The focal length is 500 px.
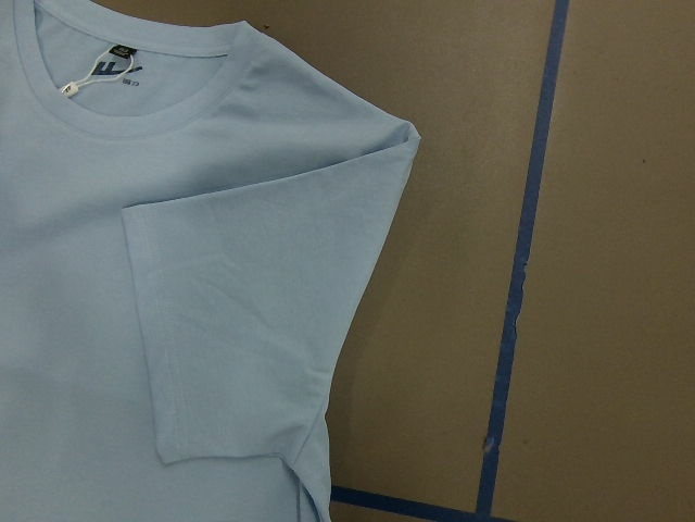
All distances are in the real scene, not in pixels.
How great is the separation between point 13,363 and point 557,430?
0.378 meters

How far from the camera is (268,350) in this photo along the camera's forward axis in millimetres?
344

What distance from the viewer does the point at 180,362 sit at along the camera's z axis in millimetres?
345

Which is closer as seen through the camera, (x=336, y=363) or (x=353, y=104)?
(x=336, y=363)

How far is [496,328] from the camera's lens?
348 millimetres

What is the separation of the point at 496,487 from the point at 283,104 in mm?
306

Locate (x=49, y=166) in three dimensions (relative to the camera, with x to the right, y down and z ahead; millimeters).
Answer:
(-221, -68, 371)

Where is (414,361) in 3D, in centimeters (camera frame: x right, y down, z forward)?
(4.5, 7.1, 34.7)

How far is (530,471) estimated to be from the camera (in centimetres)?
33.6

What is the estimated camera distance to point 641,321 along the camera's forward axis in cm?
34.7

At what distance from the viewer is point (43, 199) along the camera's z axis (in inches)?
14.45

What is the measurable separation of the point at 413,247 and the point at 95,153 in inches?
9.60

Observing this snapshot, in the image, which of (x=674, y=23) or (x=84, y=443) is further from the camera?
(x=674, y=23)

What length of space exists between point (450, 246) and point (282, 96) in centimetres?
16.4

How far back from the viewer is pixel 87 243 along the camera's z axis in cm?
36.1

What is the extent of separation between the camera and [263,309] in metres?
0.349

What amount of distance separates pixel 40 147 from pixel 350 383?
0.940ft

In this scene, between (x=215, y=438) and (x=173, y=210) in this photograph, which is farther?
(x=173, y=210)

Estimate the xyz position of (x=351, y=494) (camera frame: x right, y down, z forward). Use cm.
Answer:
(0.2, 15.8, 33.8)

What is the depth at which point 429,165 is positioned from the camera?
36.4 centimetres

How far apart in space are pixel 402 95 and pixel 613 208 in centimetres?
17.1
